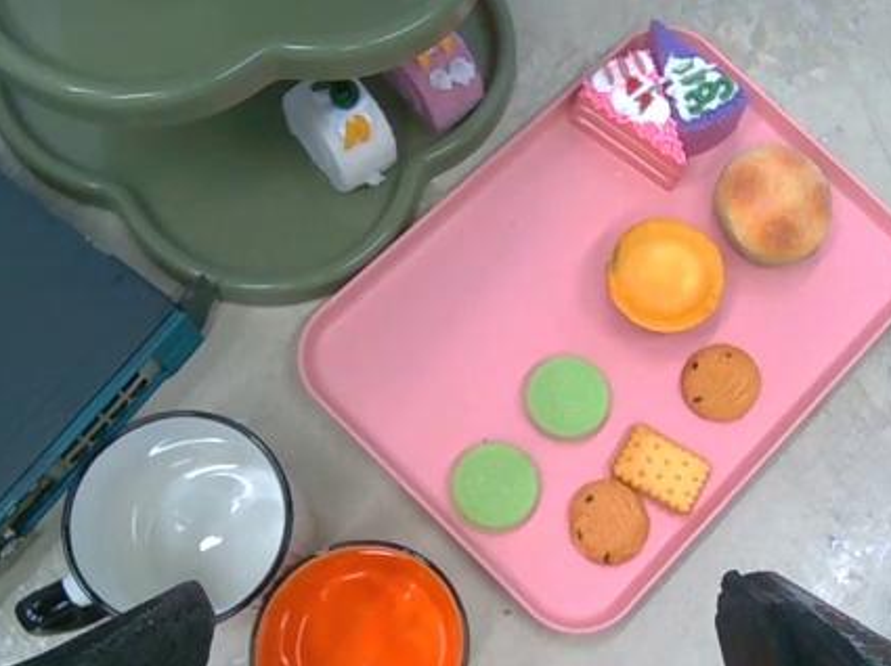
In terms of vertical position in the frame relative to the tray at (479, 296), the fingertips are further down.
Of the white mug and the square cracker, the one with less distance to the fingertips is the white mug.
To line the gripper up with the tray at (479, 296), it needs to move 1.8 cm left.
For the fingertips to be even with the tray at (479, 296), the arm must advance 30.4 cm.
